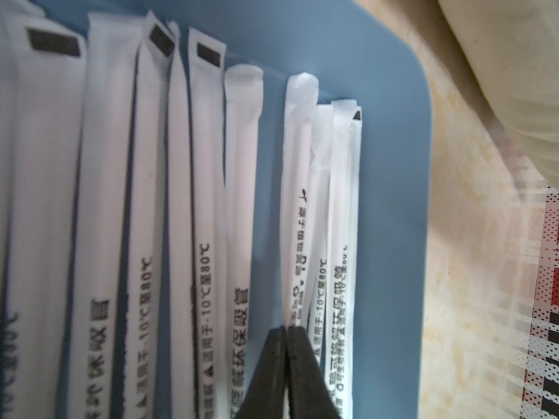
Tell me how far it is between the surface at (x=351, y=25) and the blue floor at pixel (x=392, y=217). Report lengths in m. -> 0.085 metres
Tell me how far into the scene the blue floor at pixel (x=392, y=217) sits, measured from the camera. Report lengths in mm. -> 125 millimetres
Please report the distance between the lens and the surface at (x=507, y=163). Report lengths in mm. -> 298 millimetres
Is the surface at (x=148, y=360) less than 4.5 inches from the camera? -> yes
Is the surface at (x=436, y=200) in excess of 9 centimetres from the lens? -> yes
